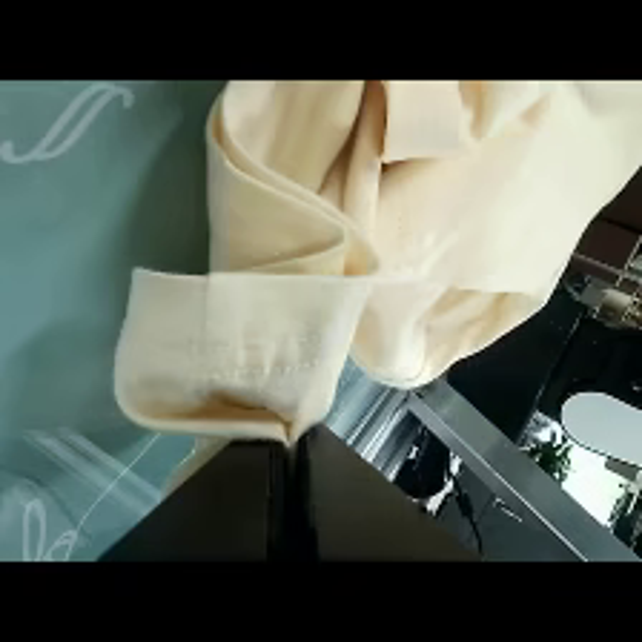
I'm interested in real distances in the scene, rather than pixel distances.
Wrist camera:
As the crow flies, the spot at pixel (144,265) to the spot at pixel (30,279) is 3.6 centimeters.
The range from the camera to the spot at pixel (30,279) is 14.2 centimeters.
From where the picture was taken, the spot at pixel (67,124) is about 13.2 centimeters away.
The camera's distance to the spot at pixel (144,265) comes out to 17.3 centimeters.
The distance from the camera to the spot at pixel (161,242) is 17.5 centimeters.
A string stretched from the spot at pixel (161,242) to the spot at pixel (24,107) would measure 5.8 centimeters.
